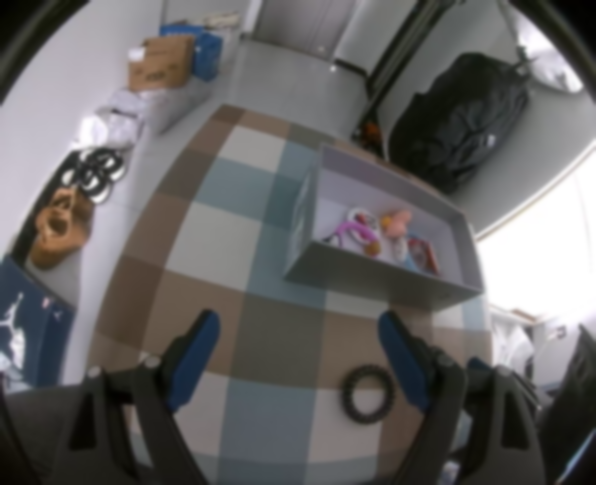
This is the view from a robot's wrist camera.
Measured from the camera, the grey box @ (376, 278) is 15.6 cm away.
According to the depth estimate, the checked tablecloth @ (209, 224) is 17.6 cm from the camera.
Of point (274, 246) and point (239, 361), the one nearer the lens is point (239, 361).
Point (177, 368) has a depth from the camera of 6.5 cm.
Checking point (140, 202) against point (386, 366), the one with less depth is point (386, 366).
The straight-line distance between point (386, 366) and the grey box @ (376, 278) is 8.5 cm.
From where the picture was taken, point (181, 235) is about 16.4 cm away.
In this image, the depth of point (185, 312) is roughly 14.3 cm.
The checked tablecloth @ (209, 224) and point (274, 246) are 5.7 cm apart.
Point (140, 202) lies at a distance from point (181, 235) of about 60.5 cm.
